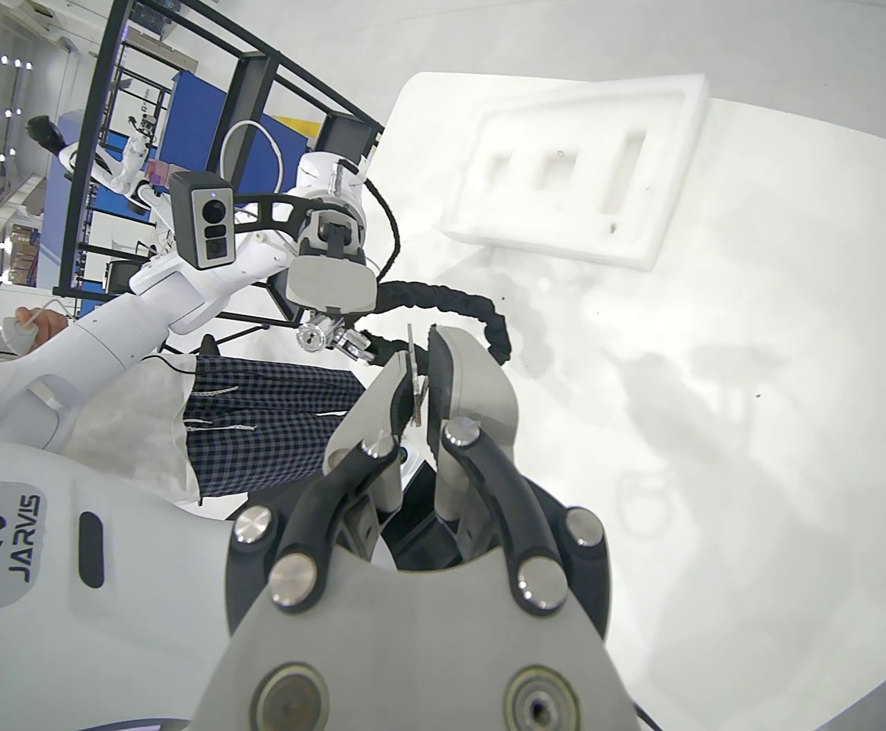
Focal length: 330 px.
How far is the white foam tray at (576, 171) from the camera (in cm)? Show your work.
Physical size ≈ 21.4 cm
Edges: (559, 256), (585, 84)
Size in the image = √((585 - 559)² + (256 - 84)²) = 174 px
Distance = focal length × physical size / size in the image = 330 × 21.4 / 174 = 40.6 cm
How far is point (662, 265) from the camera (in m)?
0.362
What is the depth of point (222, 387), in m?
0.798
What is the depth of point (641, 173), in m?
0.352
